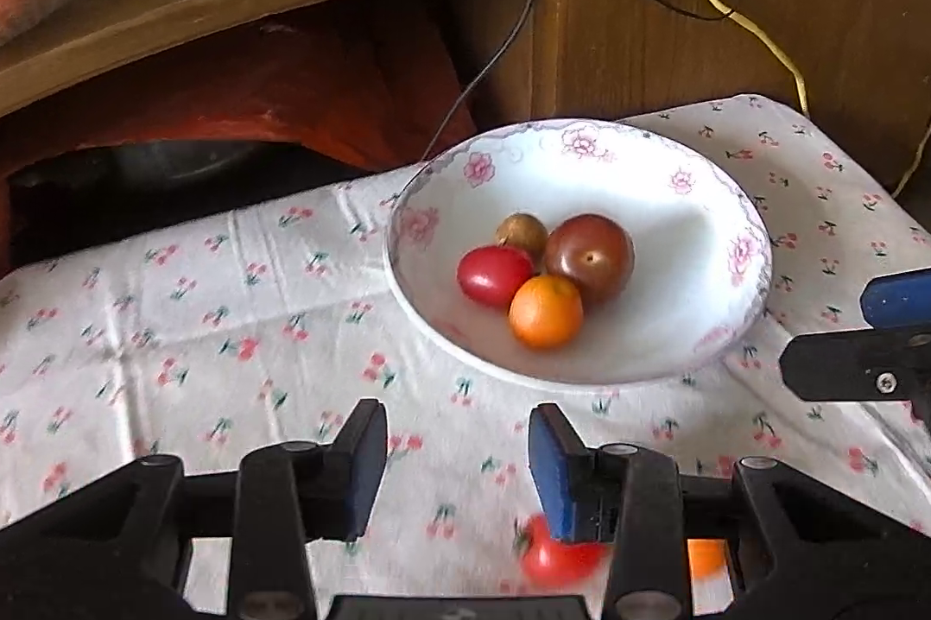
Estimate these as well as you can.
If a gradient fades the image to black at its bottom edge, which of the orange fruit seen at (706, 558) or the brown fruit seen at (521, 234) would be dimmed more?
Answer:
the orange fruit
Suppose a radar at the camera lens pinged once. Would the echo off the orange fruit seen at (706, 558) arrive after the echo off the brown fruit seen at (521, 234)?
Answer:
no
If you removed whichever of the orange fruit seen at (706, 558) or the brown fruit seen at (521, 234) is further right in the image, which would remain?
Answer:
the brown fruit
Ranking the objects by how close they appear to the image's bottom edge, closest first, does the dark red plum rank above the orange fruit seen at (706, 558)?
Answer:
no
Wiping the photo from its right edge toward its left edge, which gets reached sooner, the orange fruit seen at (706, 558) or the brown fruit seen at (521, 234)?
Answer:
the orange fruit
